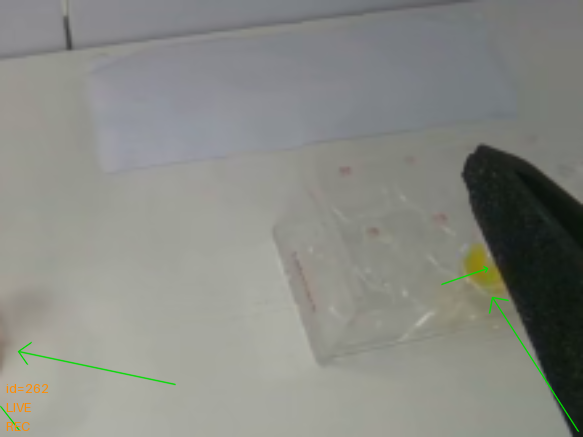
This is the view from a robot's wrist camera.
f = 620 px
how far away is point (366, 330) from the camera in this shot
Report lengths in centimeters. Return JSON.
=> {"result_cm": 36.5}
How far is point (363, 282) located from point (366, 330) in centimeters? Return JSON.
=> {"result_cm": 2.7}
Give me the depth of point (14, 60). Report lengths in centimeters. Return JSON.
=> {"result_cm": 41.7}
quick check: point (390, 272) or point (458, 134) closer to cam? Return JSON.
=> {"result": "point (390, 272)"}
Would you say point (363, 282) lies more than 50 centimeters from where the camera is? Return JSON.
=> {"result": false}
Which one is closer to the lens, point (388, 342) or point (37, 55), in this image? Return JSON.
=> {"result": "point (388, 342)"}
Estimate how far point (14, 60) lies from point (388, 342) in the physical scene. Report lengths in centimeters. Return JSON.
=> {"result_cm": 31.6}
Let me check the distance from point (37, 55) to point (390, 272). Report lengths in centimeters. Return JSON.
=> {"result_cm": 28.9}
